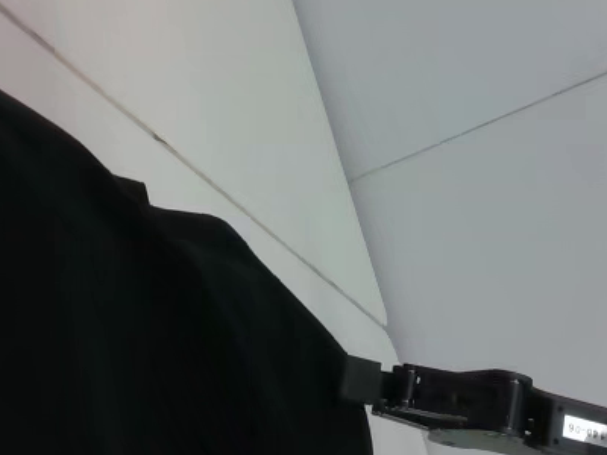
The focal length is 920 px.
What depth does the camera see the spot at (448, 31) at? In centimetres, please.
106.0 centimetres.
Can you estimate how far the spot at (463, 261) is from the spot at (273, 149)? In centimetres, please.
Roughly 28.7 centimetres.
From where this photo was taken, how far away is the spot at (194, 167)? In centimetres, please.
That's 57.9 centimetres.
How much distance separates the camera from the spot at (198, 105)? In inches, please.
It's 24.9 inches away.
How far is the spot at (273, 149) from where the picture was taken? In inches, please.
That's 30.8 inches.
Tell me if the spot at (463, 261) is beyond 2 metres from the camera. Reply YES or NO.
NO
